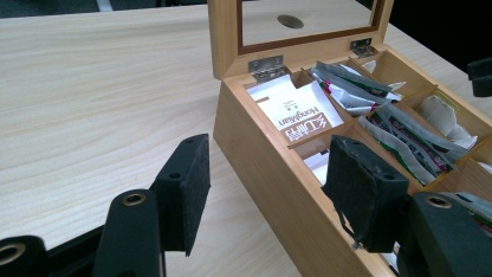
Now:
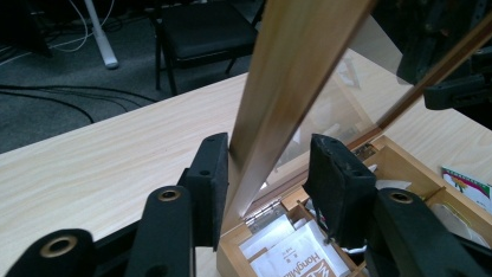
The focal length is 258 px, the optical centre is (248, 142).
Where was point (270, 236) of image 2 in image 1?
[273, 89]
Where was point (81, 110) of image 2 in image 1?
hidden
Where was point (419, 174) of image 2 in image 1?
[414, 75]
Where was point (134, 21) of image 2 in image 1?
out of view
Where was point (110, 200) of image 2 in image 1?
[109, 72]
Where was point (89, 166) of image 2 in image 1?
[88, 44]
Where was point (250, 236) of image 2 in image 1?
[254, 82]
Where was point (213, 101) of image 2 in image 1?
hidden
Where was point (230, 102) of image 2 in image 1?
hidden
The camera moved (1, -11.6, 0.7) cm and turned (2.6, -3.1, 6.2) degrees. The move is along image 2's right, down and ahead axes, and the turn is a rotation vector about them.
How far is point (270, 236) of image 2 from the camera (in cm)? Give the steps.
Match in image 1: (273, 89)
Lens distortion: small
With the camera's turn undone = (273, 89) rotated by (-2.6, 3.1, -6.2) degrees = (282, 98)
Parallax in y = 98 - 236 = -138 px
Pixels from centre = 98 - 142 = -44 px
Depth = (focal length * move down - pixels from centre * move ahead) / parallax = (258 * (-11.6) - (-44) * 0.7) / (-138) = (-2992.8 - (-30.8)) / (-138) = -2962 / (-138) = 21.5 cm
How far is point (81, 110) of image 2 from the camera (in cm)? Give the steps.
Match in image 1: hidden, so can't triangulate
Depth by eye: about 125.6 cm
